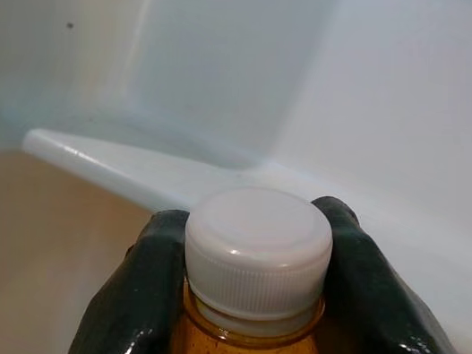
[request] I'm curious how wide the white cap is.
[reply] 27 millimetres
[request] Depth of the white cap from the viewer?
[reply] 64 millimetres
